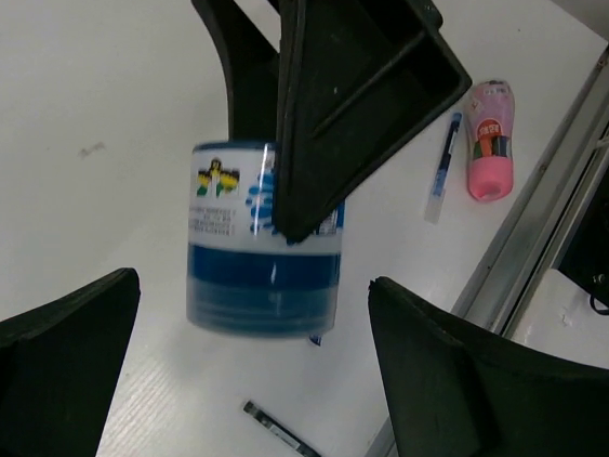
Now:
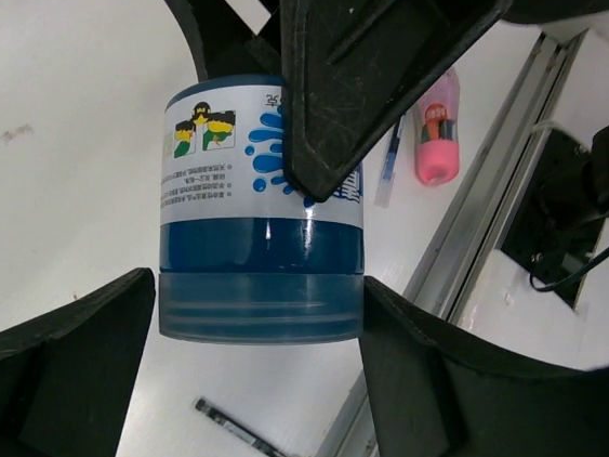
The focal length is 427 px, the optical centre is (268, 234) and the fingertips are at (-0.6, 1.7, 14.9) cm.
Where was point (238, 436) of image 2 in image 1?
[283, 440]
